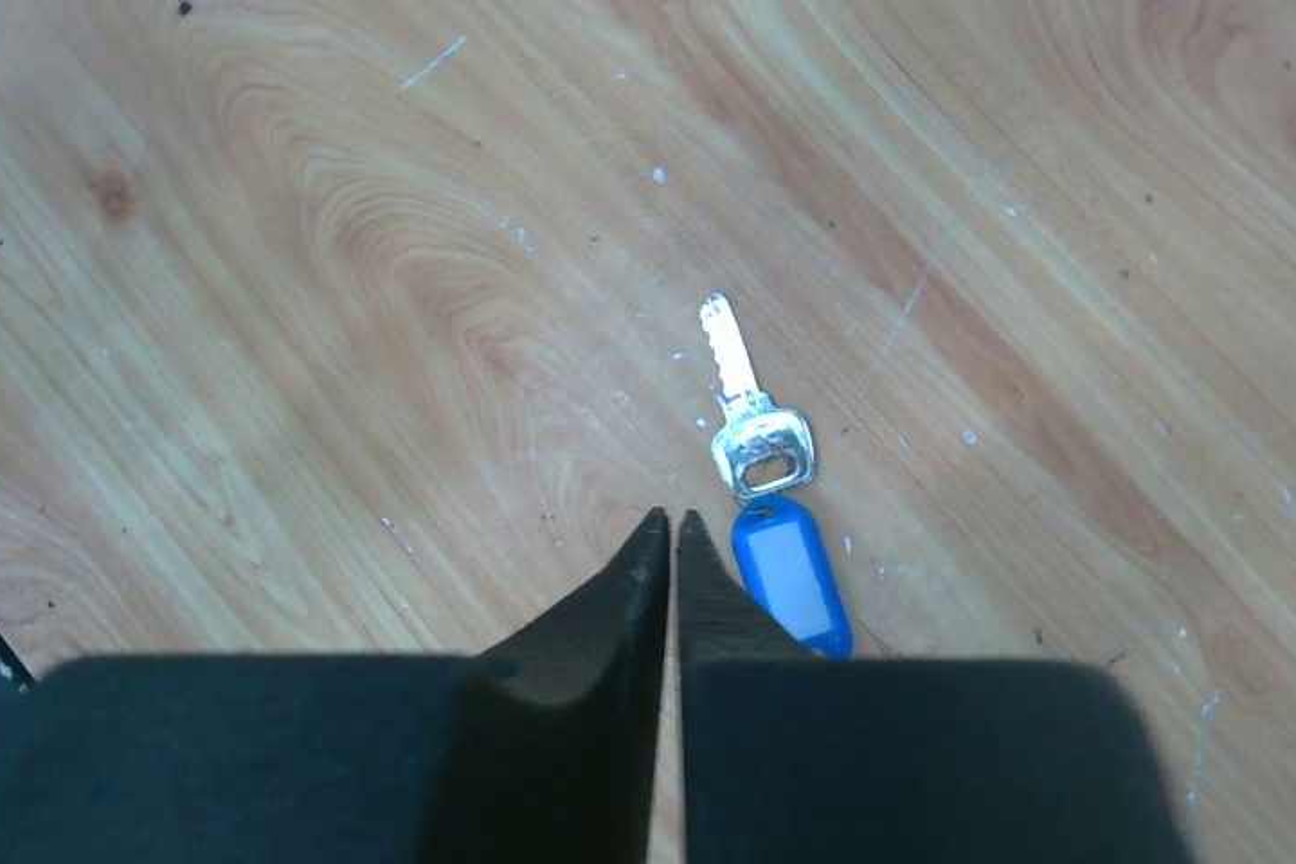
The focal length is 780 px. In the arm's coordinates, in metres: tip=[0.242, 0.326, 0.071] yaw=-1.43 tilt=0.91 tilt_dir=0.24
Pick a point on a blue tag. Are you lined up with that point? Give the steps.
Blue tag: at (776, 539)
Going straight down, the gripper lands at: (707, 511)
Gap right in the picture ≈ 0.018 m
Gap up in the picture ≈ -0.007 m
Picture right, in the arm's axes = (cos(yaw), sin(yaw)) = (cos(-1.43), sin(-1.43)) = (0.140, -0.990)
Picture up, in the arm's axes = (-sin(yaw), cos(yaw)) = (0.990, 0.140)
Move = gap right × picture right + gap up × picture up = 0.018 × (0.140, -0.990) + (-0.007) × (0.990, 0.140) = (-0.004, -0.019) m
New position = tip + move = (0.242, 0.326) + (-0.004, -0.019) = (0.238, 0.307) m
Length of the move = √((-0.004)² + (-0.019)²) = 0.019 m
Lined up (within 0.02 m)? 0.019 < 0.02, so yes
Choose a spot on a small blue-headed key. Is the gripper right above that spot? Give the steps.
Small blue-headed key: at (760, 440)
Going straight down, the gripper lands at: (707, 511)
Gap right in the picture ≈ 0.015 m
Gap up in the picture ≈ 0.018 m
Picture right, in the arm's axes = (cos(yaw), sin(yaw)) = (cos(-1.43), sin(-1.43)) = (0.140, -0.990)
Picture up, in the arm's axes = (-sin(yaw), cos(yaw)) = (0.990, 0.140)
Move = gap right × picture right + gap up × picture up = 0.015 × (0.140, -0.990) + 0.018 × (0.990, 0.140) = (0.020, -0.012) m
New position = tip + move = (0.242, 0.326) + (0.020, -0.012) = (0.262, 0.314) m
Length of the move = √(0.020² + (-0.012)²) = 0.023 m
Lined up (within 0.02 m)? 0.023 ≥ 0.02, so no
